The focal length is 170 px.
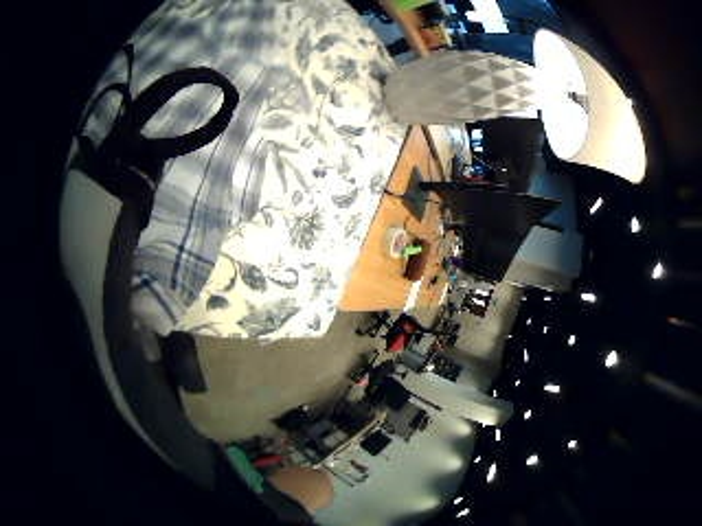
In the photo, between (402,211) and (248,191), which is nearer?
(248,191)

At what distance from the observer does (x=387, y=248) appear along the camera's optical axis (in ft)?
1.91

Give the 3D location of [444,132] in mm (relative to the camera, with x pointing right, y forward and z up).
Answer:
(502, 779, 603)

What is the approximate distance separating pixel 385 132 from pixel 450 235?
4.183ft

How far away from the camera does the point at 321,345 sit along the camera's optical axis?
181.9cm

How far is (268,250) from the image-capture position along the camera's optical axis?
0.839ft

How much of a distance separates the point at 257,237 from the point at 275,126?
0.17 metres

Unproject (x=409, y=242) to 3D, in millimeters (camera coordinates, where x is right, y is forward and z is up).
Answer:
(245, 743, -12)

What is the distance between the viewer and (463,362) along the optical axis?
506.3 centimetres

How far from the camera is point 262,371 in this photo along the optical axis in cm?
128.3

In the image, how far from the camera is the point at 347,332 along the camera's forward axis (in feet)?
6.97

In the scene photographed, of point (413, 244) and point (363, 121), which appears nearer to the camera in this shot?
point (363, 121)

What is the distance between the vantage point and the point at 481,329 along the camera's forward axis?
514.3 cm

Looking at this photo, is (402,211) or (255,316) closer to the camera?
(255,316)

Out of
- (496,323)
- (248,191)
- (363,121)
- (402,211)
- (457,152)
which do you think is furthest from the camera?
(496,323)

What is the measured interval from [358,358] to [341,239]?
10.009 feet

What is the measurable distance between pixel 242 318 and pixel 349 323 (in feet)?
6.94

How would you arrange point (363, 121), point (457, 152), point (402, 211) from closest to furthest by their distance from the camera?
point (363, 121)
point (402, 211)
point (457, 152)

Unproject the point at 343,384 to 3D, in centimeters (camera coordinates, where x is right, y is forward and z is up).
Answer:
(-21.0, 251.8, -270.0)

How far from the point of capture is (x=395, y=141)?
41.6 cm

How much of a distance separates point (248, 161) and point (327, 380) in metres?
3.02

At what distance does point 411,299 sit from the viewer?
39.18 inches

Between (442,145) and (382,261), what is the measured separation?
2.357ft
